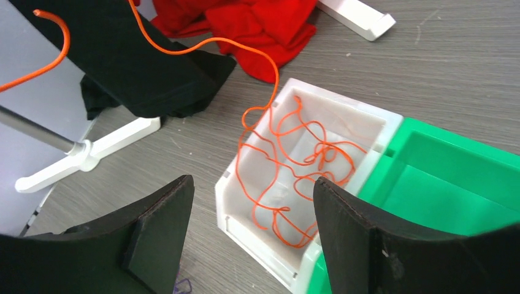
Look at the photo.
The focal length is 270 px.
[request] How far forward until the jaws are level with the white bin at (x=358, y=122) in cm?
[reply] 10.0 centimetres.
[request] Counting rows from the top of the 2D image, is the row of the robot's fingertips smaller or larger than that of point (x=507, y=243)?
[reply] Smaller.
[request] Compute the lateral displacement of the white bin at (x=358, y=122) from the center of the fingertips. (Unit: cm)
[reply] Right by 10.0 centimetres.
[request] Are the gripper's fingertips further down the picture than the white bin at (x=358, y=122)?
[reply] Yes.
